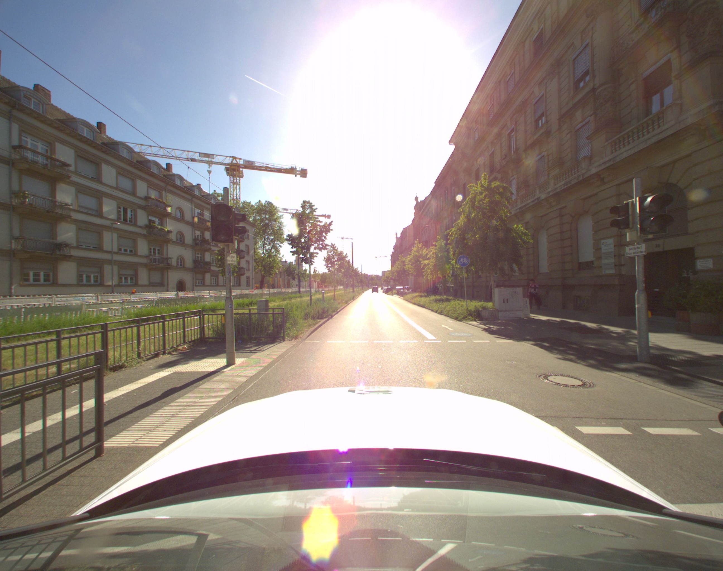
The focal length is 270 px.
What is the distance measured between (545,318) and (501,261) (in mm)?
3117

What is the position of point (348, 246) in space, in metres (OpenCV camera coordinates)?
(-3.27, -6.87, 50.17)

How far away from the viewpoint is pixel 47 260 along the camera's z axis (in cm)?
2098

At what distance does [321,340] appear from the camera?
8.11m

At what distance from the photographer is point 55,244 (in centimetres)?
2132

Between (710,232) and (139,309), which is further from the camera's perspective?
(139,309)

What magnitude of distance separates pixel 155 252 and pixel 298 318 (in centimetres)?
3066

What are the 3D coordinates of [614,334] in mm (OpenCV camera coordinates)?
(7272, 1459, 7941)

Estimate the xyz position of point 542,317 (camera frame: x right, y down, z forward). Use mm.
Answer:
(8016, 1495, 12340)

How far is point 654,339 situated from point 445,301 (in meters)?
12.4

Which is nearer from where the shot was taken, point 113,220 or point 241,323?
point 241,323

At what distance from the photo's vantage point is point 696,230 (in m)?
8.58

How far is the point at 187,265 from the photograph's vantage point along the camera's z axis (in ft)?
120

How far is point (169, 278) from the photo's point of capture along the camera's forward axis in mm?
33378

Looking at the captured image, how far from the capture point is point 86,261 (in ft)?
78.0

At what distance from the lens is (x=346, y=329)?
9.86 m

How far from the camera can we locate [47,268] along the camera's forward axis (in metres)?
21.1

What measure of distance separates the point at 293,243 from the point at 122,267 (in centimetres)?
2437

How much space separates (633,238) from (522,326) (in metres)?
6.21

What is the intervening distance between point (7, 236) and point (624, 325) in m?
35.0

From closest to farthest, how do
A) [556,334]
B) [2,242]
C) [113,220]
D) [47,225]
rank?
1. [556,334]
2. [2,242]
3. [47,225]
4. [113,220]

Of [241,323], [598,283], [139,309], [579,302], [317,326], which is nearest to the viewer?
[241,323]
